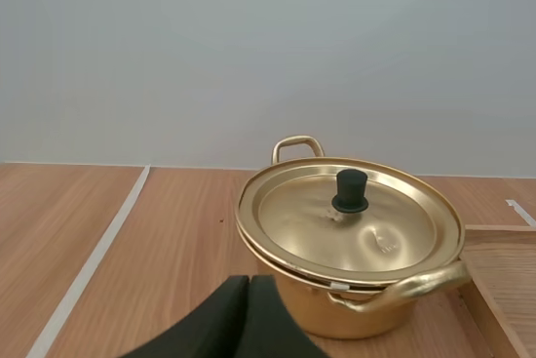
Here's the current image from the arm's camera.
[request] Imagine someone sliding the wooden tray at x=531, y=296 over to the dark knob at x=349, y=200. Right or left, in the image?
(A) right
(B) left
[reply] (B)
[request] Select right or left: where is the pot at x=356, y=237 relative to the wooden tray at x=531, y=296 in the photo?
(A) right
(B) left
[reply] (B)
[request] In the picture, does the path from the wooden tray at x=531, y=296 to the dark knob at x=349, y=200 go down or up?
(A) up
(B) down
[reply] (A)
